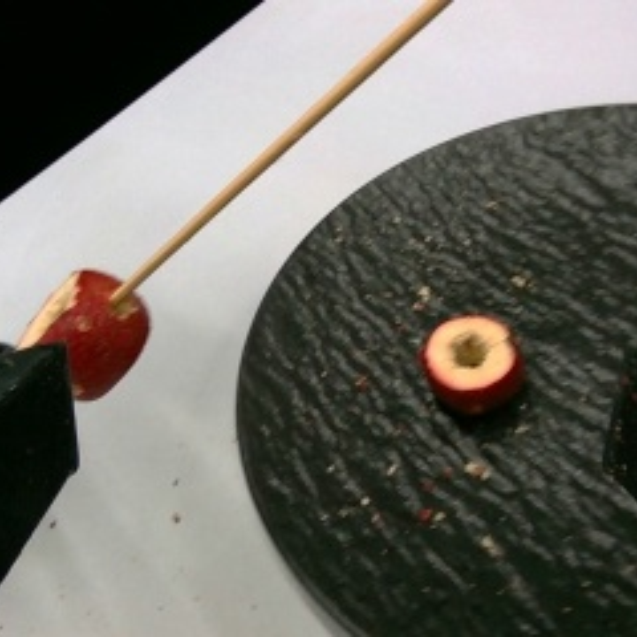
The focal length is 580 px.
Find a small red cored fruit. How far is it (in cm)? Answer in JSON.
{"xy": [102, 330], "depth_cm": 14.0}
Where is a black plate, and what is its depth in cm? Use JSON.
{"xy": [633, 221], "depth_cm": 19.3}
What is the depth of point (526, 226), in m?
0.21
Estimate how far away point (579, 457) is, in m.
0.16
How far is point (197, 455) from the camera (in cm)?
22.1
